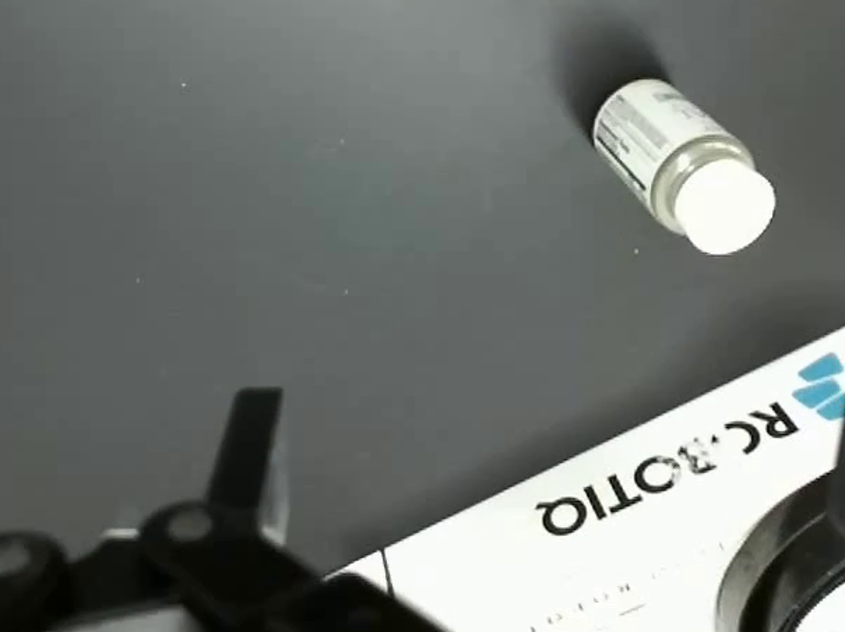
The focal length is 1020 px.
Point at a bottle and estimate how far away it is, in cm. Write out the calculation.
Pixel: (683, 165)
Endpoints: (645, 204), (722, 127)
Size in pixels = √((722 − 645)² + (204 − 127)²) = 109 px
True size ≈ 4.8 cm
Distance from the camera = focal length × true size / size in pixels = 1020 × 4.8 / 109 = 44.9 cm
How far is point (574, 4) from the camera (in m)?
0.506
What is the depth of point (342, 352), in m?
0.590
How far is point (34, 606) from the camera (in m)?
0.100
